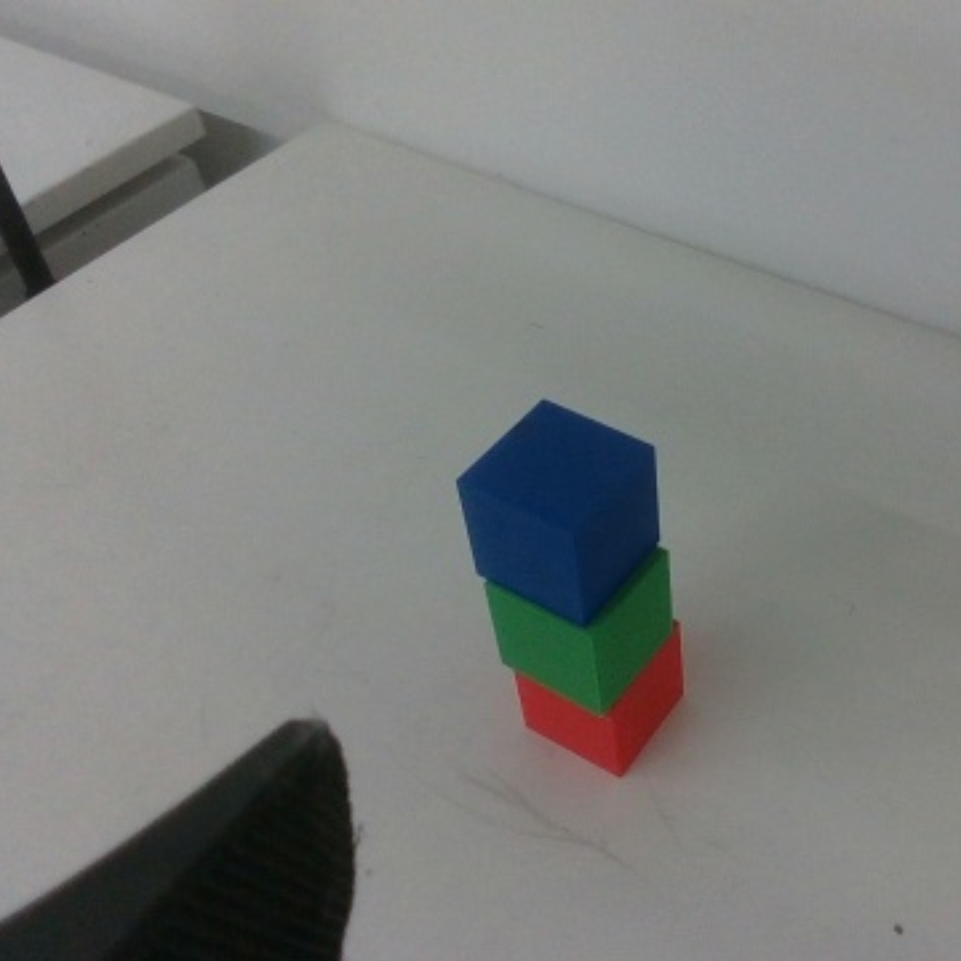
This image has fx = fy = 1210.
Query: How far away along the pointing direction is the blue cube at [559, 489] from the gripper fingertips, in mm?
Result: 284
Query: Along the line the hand is pointing, how far ahead of the fingertips does the green cube at [588, 658] lie, in mm?
Result: 289
Query: In image terms, is the green cube at [588, 658] left of the end effector?
Result: Yes.
Query: do i go right to grab the blue cube at [559, 489]?
Result: No.
